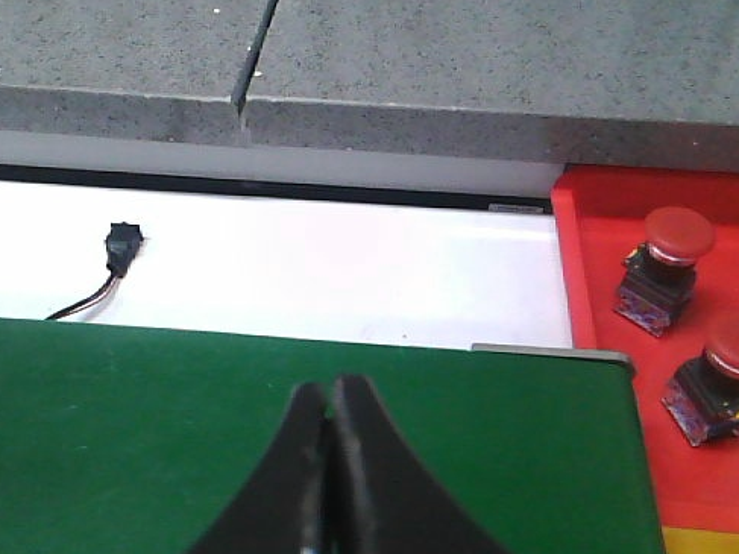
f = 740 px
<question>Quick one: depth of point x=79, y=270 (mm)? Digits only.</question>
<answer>506</answer>
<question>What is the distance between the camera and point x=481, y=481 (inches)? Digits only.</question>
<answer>13.2</answer>
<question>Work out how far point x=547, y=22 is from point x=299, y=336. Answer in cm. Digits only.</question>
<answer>29.1</answer>
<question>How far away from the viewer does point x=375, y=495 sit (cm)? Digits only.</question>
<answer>8.2</answer>
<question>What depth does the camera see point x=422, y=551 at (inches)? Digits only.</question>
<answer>2.8</answer>
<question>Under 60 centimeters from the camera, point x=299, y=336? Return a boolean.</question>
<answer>true</answer>
